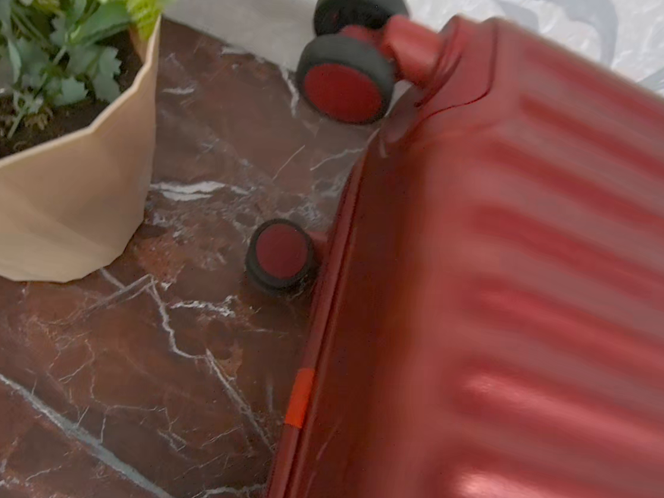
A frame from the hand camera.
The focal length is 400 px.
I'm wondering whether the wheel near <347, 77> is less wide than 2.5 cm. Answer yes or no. No
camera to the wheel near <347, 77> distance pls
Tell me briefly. Depth: 19.6 cm.
